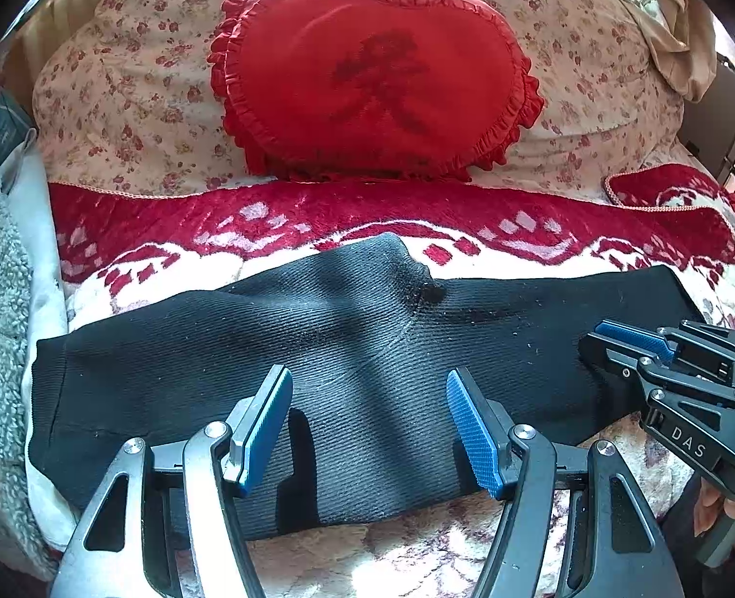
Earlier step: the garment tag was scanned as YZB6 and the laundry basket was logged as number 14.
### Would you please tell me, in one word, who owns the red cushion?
Unknown

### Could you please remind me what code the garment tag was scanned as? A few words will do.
The code was YZB6

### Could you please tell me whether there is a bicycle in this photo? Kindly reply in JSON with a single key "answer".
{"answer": "no"}

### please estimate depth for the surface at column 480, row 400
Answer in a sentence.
Looking through the camera, the surface at column 480, row 400 is about 9.1 cm away.

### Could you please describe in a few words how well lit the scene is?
Brightly lit, with visible shadows

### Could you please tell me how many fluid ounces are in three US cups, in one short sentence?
Three US cups equal 24 US fluid ounces.

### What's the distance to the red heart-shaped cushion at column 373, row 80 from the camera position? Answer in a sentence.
The z-distance from the camera to the red heart-shaped cushion at column 373, row 80 is 25.7 cm.

